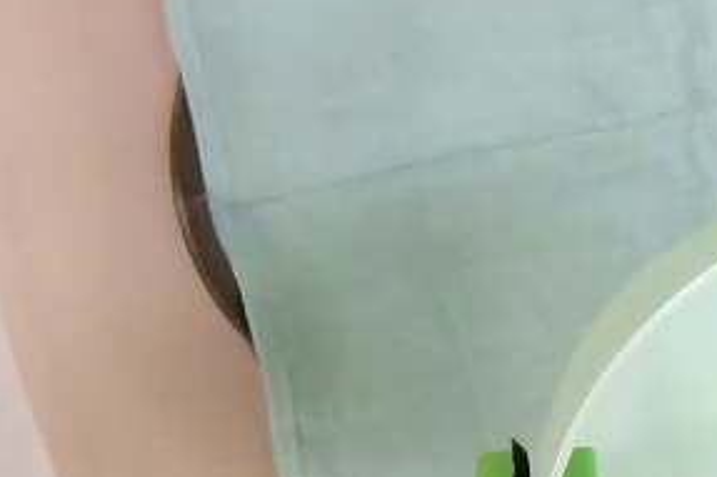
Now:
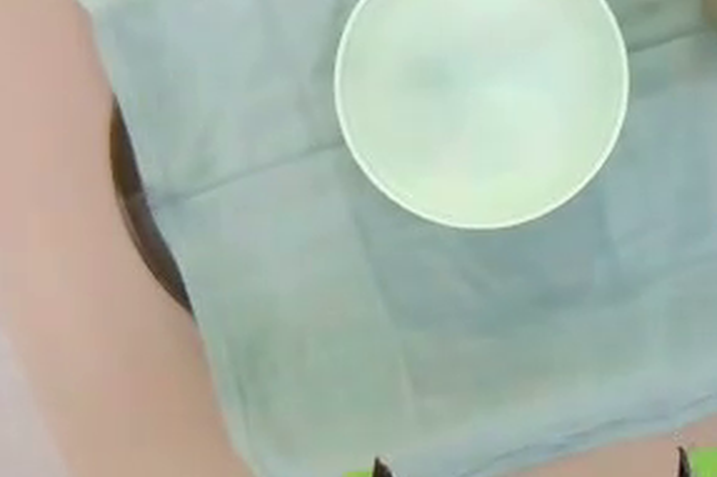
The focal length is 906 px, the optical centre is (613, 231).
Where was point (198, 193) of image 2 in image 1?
[268, 202]
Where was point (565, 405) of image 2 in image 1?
hidden
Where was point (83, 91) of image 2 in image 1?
[133, 72]
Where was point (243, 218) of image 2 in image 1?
[317, 236]
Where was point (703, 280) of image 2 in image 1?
out of view
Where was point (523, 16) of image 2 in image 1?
[655, 41]
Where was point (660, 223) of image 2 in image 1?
out of view
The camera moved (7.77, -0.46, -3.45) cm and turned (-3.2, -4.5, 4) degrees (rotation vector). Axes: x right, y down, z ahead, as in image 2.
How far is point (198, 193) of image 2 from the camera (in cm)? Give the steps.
In image 1: (268, 202)
Lens distortion: too large to triangulate
Depth by eye ≈ 38.3 cm
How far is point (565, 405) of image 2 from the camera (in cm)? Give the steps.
In image 1: hidden, so can't triangulate
Depth by eye ≈ 40.7 cm
